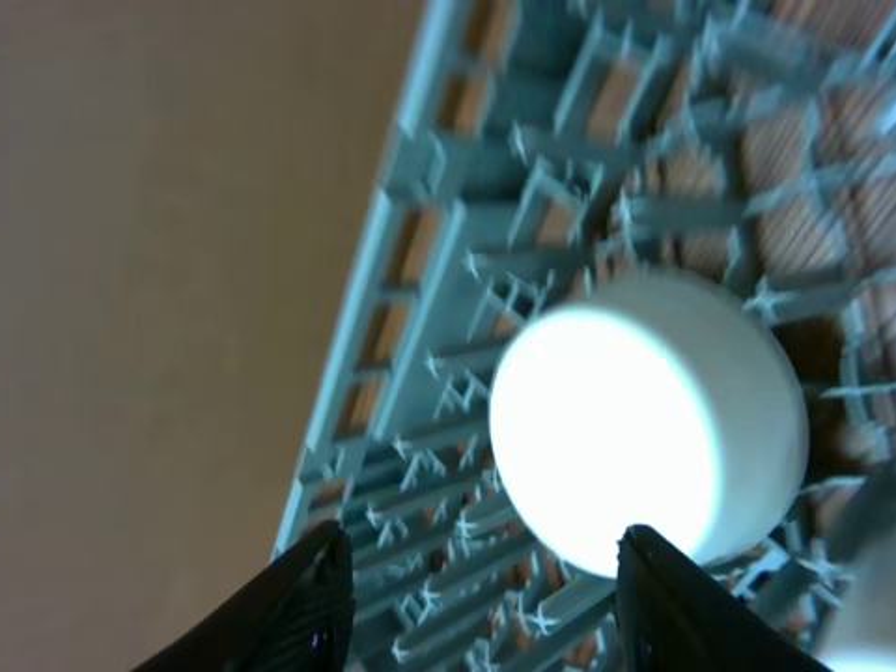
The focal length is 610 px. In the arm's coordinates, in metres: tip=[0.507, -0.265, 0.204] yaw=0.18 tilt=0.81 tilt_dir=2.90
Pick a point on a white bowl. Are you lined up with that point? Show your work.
White bowl: pixel (650, 411)
Going straight down, the gripper lands at: (780, 403)
Offset right in the image: about -0.025 m
Offset up in the image: about 0.000 m
Image right, in the arm's axes = (cos(yaw), sin(yaw)) = (cos(0.18), sin(0.18)) = (0.984, 0.179)
Image up, in the arm's axes = (-sin(yaw), cos(yaw)) = (-0.179, 0.984)
Move = offset right * image right + offset up * image up = -0.025 * (0.984, 0.179) + 0.000 * (-0.179, 0.984) = (-0.025, -0.004) m
New position = tip + move = (0.507, -0.265) + (-0.025, -0.004) = (0.482, -0.269) m
Length of the move = sqrt((-0.025)^2 + (-0.004)^2) = 0.025 m
Lined up (within 0.02 m)? 0.025 >= 0.02, so no
